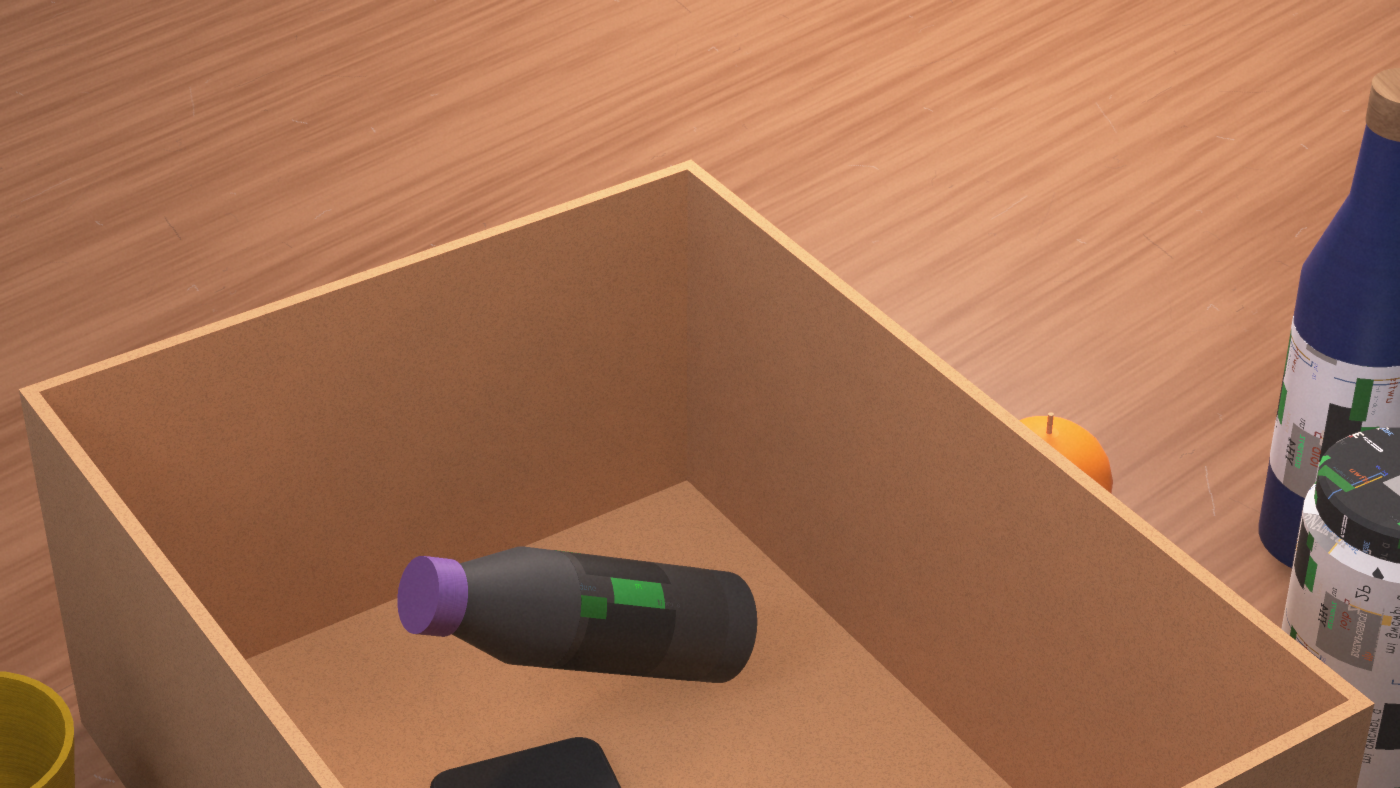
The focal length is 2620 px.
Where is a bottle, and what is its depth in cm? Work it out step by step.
Pixel: (586, 612)
Opposite edges: (571, 669), (582, 554)
Size in the image = √((582 - 571)² + (669 - 554)²) = 116 px
Real size ≈ 4.5 cm
Distance = focal length · real size / size in the image = 2620 · 4.5 / 116 = 101.6 cm
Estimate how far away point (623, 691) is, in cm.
108.8
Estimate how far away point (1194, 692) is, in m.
0.915
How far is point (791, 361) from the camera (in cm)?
108.2
